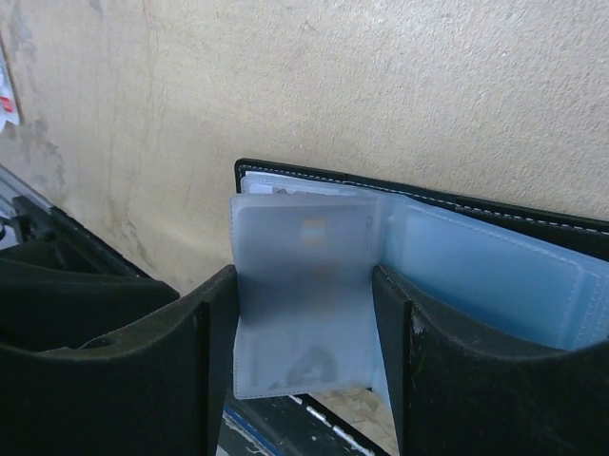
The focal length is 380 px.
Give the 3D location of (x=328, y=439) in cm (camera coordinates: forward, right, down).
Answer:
(21.2, 1.0, 11.8)

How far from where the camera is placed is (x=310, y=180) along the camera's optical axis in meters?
0.158

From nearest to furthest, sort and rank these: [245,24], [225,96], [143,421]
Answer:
[143,421] → [245,24] → [225,96]

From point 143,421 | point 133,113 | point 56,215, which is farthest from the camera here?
point 56,215

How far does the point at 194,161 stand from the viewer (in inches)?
7.99

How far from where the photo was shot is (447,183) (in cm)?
12.6

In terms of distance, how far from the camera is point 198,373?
9.1cm

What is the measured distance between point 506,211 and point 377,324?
0.202 feet

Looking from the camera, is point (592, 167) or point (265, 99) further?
point (265, 99)

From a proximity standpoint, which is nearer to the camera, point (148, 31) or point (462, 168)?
point (462, 168)

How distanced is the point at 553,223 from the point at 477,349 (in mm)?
63

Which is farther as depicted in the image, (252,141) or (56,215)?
(56,215)

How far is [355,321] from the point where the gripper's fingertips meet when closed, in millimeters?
28

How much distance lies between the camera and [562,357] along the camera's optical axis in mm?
42

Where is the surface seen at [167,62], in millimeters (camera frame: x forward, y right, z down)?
(189, -73, -87)

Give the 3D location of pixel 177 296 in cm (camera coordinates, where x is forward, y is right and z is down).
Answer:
(15.4, -5.5, 2.6)

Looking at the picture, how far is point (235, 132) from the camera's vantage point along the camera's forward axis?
0.177 metres

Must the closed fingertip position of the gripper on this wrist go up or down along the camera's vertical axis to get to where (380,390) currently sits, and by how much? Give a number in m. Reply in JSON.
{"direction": "down", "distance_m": 0.055}

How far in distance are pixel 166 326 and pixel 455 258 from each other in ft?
0.298

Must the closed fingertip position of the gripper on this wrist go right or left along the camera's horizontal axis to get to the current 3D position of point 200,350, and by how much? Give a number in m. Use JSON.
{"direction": "left", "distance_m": 0.026}

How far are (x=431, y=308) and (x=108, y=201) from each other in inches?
10.47

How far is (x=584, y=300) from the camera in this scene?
0.103 meters

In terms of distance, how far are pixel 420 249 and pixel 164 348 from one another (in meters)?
0.091

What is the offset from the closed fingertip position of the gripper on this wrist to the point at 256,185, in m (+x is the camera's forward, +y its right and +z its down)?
(0.023, -0.024, -0.038)

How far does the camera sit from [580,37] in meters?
0.093

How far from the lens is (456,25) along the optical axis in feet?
0.356

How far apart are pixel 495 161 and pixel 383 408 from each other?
129 millimetres
